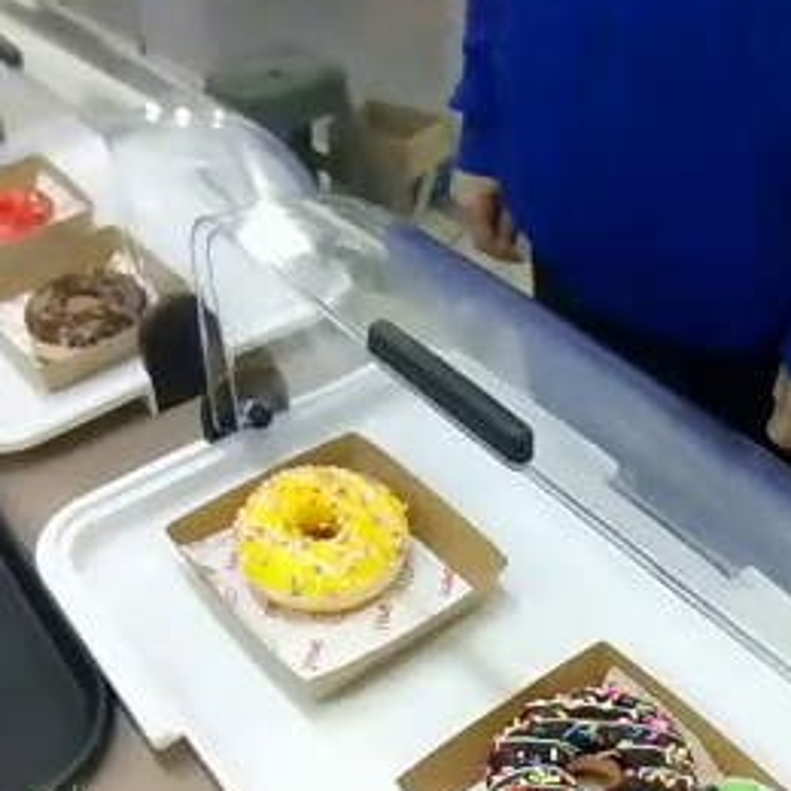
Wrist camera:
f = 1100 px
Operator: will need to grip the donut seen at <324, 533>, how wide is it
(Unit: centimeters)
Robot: 9.1 cm
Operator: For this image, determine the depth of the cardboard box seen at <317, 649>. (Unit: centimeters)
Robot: 55.6 cm
